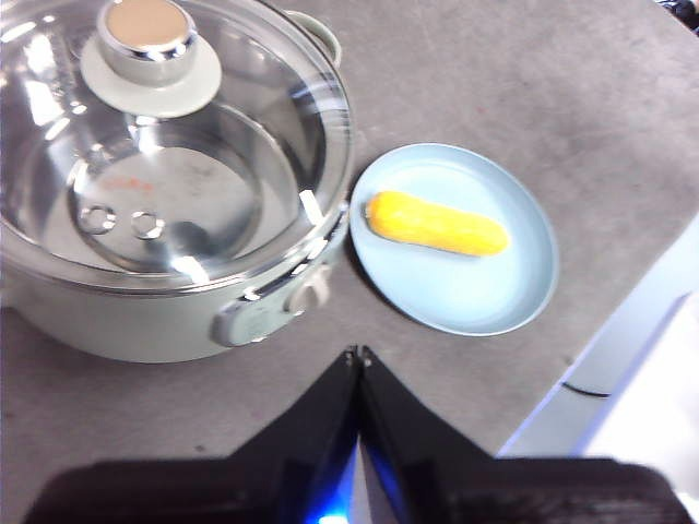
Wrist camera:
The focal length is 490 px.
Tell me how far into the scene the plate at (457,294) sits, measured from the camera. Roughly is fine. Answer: 0.45 meters.
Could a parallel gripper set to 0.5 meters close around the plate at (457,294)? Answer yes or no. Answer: Yes.
